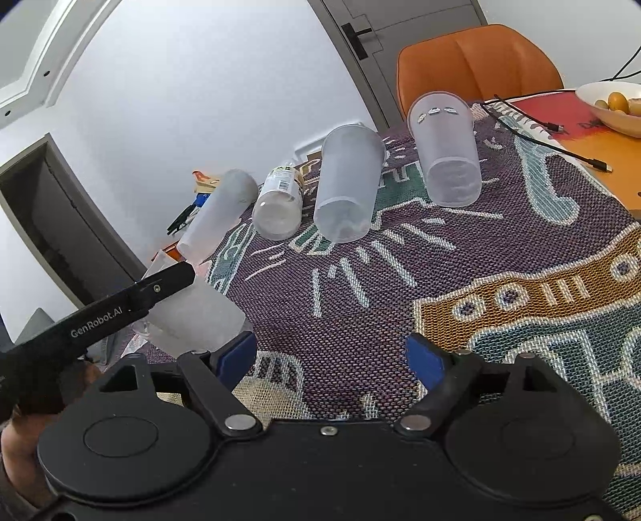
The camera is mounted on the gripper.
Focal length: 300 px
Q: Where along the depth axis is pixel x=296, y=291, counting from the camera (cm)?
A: 27.2 centimetres
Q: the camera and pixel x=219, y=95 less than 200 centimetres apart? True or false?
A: true
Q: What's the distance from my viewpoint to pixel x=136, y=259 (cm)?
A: 233.6 centimetres
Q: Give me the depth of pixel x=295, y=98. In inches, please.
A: 59.5 inches
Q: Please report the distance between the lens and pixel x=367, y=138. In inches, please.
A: 12.9 inches
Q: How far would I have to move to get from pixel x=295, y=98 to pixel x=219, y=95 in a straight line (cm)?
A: 48.6 centimetres
